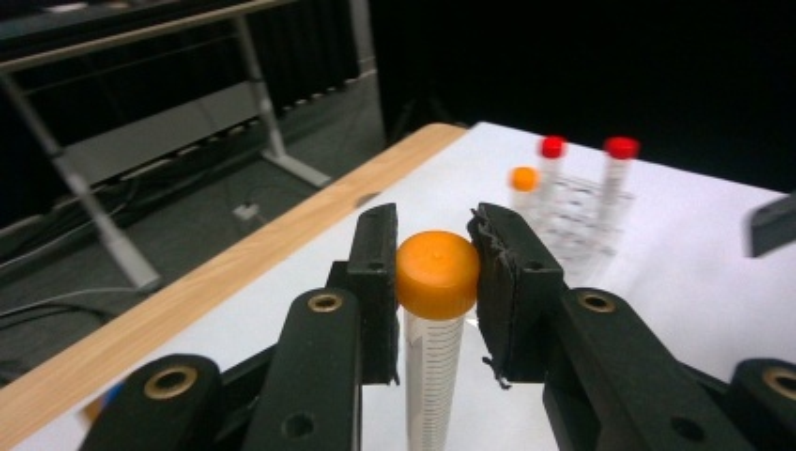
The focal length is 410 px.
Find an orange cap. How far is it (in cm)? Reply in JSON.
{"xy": [438, 265], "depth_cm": 8.8}
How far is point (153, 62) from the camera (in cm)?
169.0
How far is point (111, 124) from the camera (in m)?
1.65
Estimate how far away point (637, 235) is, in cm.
42.1
